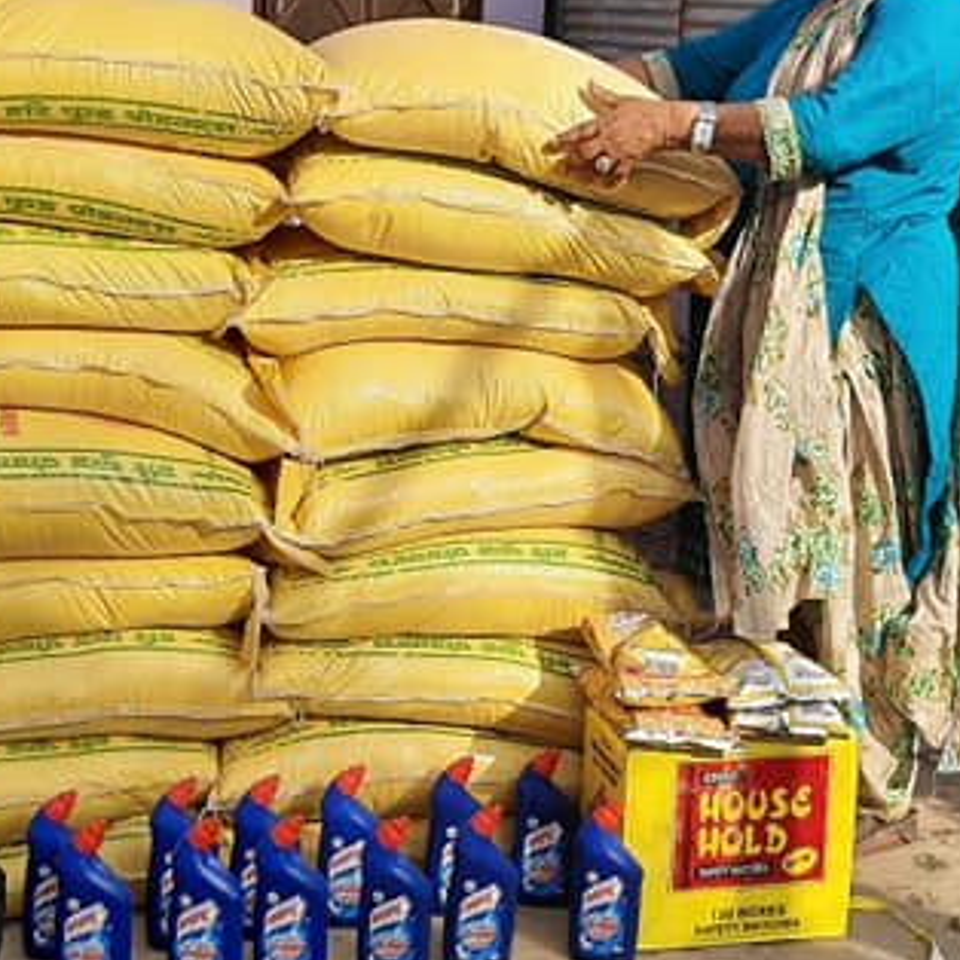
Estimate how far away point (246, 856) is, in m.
2.916
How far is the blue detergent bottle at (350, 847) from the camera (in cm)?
299.2
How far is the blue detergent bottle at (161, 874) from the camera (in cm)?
292.9
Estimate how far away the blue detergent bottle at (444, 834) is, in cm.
305.3
